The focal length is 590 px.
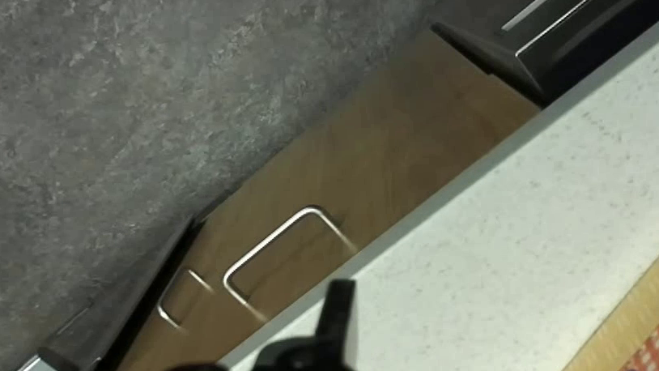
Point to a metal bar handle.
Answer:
(266, 241)

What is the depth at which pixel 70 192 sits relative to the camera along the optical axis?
1303mm

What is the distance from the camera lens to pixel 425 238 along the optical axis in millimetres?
354

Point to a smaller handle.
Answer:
[171,296]

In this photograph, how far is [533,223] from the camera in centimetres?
34.8

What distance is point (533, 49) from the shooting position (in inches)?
14.97

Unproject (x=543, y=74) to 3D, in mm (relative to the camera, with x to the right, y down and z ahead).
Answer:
(141, -73, 384)

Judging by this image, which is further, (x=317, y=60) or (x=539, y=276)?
(x=317, y=60)

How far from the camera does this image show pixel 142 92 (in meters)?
1.23

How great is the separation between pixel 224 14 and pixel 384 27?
11.95 inches

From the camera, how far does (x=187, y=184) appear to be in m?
1.29

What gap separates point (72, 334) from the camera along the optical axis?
1351mm

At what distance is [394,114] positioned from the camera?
0.69 meters

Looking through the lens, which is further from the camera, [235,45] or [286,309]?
[235,45]

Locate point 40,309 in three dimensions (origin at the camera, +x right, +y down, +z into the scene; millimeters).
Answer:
(-641, 280, 1401)

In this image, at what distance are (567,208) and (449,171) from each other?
0.08m

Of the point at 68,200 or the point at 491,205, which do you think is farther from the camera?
the point at 68,200

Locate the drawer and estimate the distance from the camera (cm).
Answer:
(397, 168), 49.8 cm

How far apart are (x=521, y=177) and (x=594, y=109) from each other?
0.181 ft

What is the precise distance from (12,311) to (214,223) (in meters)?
0.67
